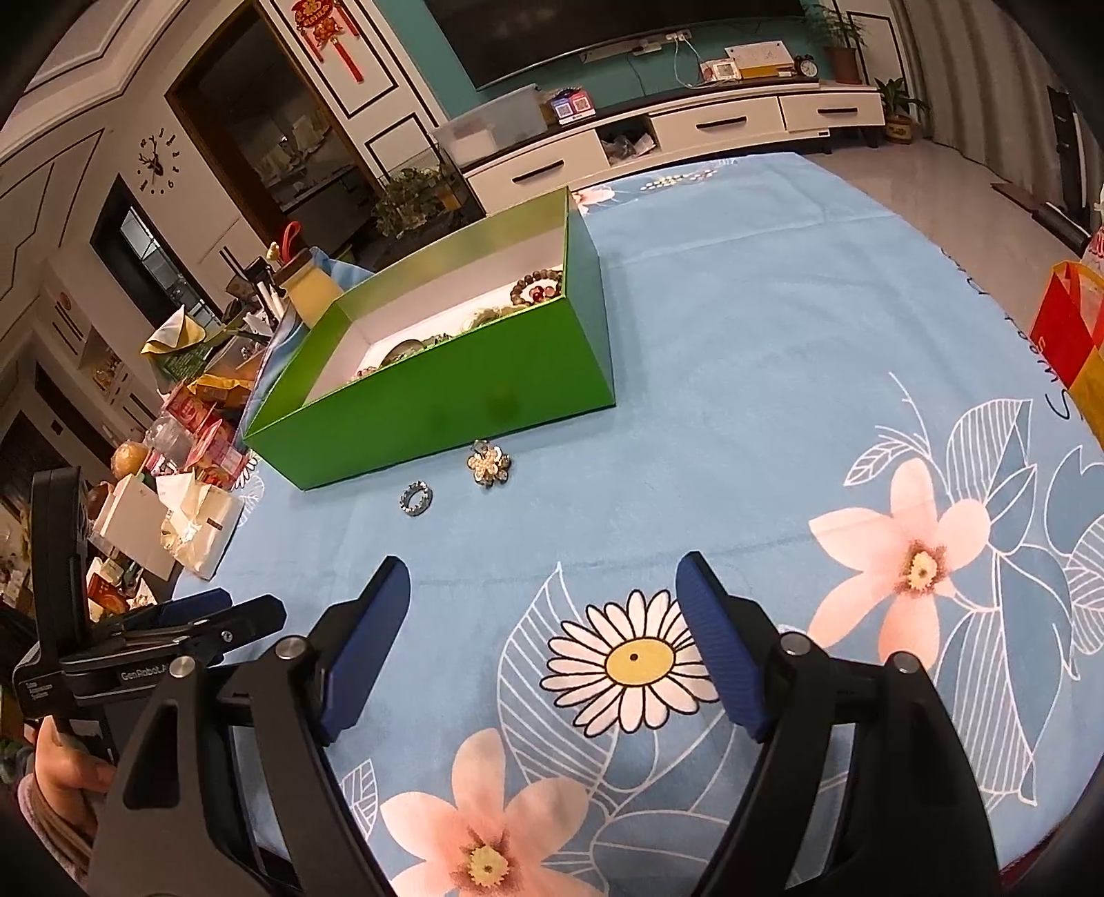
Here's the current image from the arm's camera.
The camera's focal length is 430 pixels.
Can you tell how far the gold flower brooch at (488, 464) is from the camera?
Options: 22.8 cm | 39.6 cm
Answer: 22.8 cm
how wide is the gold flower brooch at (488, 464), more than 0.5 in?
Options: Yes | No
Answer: Yes
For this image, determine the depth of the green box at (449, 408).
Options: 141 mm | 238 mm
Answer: 238 mm
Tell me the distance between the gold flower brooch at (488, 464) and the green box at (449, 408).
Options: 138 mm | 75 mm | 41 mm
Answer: 41 mm
